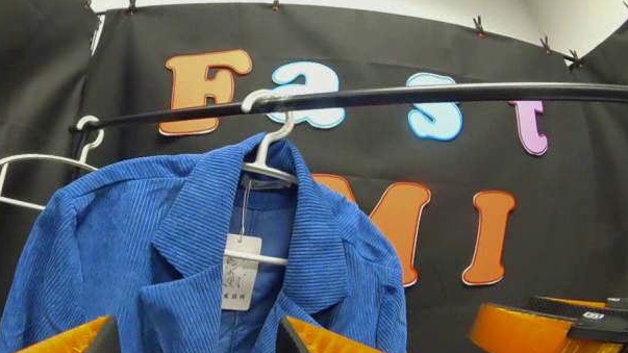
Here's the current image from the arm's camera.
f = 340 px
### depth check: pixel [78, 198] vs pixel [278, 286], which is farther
Pixel [278, 286]

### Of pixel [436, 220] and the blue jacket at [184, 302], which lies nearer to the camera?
The blue jacket at [184, 302]

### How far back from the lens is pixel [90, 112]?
0.867 m

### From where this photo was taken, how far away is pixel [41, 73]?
0.657 m

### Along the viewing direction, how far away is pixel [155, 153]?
0.850 m

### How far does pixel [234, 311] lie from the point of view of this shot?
0.307 m

